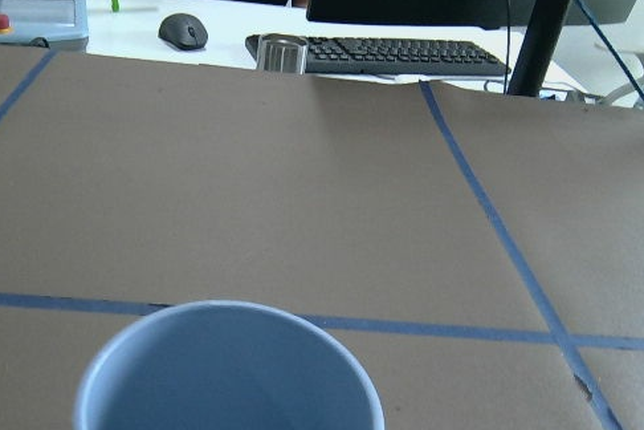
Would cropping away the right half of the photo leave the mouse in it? Yes.
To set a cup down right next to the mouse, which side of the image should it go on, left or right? Left.
